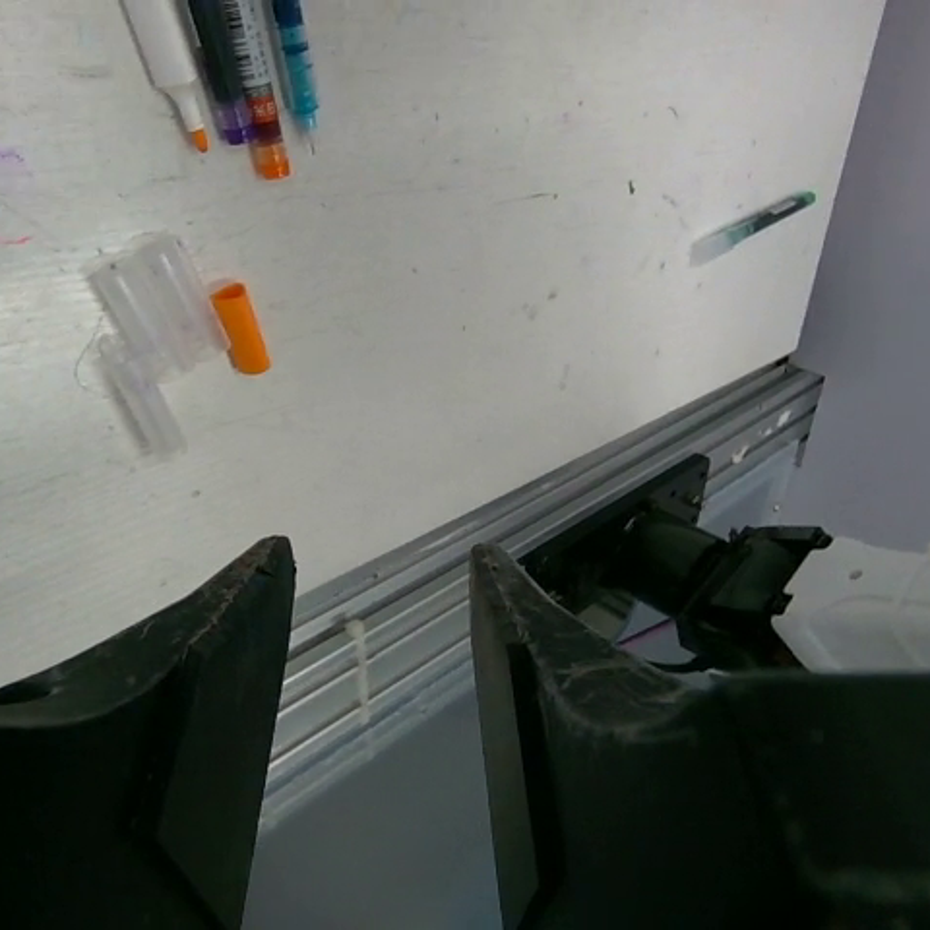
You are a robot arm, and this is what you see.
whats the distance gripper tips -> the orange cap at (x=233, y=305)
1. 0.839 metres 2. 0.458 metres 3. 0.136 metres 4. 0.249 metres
3

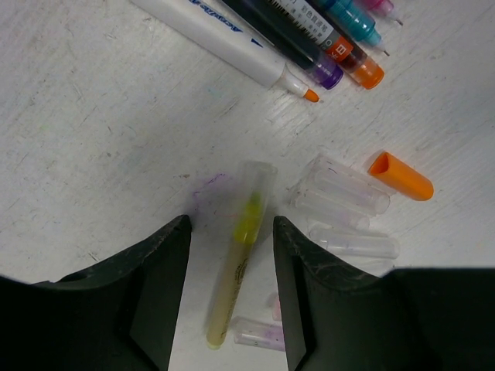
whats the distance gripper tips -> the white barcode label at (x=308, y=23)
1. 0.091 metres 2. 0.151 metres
1

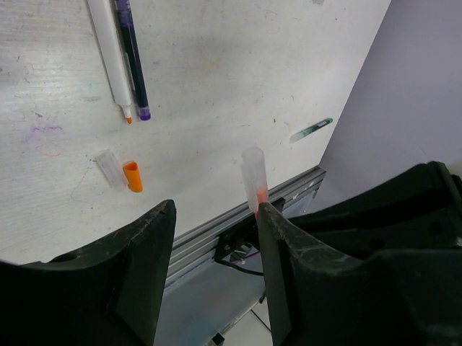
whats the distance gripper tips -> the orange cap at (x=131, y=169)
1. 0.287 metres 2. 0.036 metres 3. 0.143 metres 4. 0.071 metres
3

